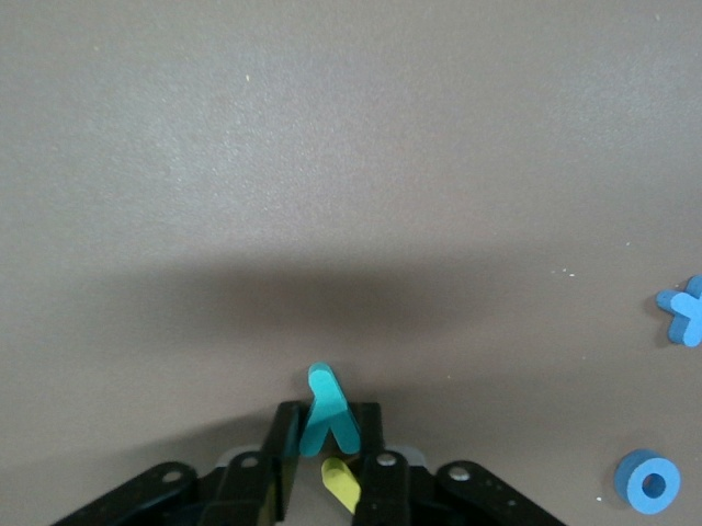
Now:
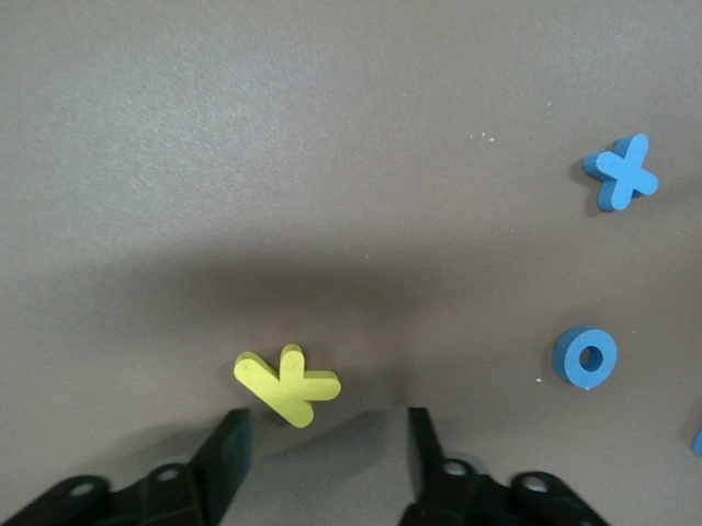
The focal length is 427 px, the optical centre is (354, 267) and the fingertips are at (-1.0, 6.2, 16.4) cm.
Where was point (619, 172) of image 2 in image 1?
[692, 312]
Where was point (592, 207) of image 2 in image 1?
[662, 338]
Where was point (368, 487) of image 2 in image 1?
out of view
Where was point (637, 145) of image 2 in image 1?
out of view
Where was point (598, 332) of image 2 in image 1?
[662, 461]
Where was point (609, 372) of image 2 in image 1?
[671, 499]
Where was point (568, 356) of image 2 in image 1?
[631, 481]
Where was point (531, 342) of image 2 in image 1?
[593, 461]
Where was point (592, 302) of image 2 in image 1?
[657, 429]
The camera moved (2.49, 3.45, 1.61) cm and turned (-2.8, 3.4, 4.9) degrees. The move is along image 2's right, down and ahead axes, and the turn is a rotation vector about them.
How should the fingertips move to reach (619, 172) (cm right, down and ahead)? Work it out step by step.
Same point in image 1: (692, 312)
Lens distortion: small
Corrected for the turn = (692, 312) rotated by (2.8, -3.4, -4.9) degrees = (653, 263)
Parallax in y = 263 - 172 = 91 px
Pixels from centre = 263 - 267 = -4 px
Depth = (focal length * move down - pixels from centre * move ahead) / parallax = (427 * 3.45 - (-4) * 1.61) / 91 = (1473.15 - (-6.44)) / 91 = 1479.59 / 91 = 16.3 cm
Right of the camera = (x - centre x) * depth / focal length = (619 - 354) * 16.3 / 427 = 10.1 cm
Down from the camera = (y - centre y) * depth / focal length = (172 - 267) * 16.3 / 427 = -3.6 cm
Offset = (right, down, depth) - fingertips = (10.1, -3.6, 16.3) - (-1.0, 6.2, 16.4) = (11.1, -9.8, -0.1) cm
Would the fingertips close on that exact spot? no
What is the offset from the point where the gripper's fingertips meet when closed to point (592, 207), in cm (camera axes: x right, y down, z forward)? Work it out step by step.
Same point in image 1: (662, 338)
Lens distortion: small
Corrected for the turn = (662, 338) rotated by (2.8, -3.4, -4.9) degrees = (627, 290)
Parallax in y = 290 - 207 = 83 px
Pixels from centre = 290 - 267 = 23 px
Depth = (focal length * move down - pixels from centre * move ahead) / parallax = (427 * 3.45 - 23 * 1.61) / 83 = (1473.15 - 37.03) / 83 = 1436.12 / 83 = 17.3 cm
Right of the camera = (x - centre x) * depth / focal length = (592 - 354) * 17.3 / 427 = 9.6 cm
Down from the camera = (y - centre y) * depth / focal length = (207 - 267) * 17.3 / 427 = -2.4 cm
Offset = (right, down, depth) - fingertips = (9.6, -2.4, 17.3) - (-1.0, 6.2, 16.4) = (10.6, -8.6, 0.9) cm
Would the fingertips close on that exact spot? no
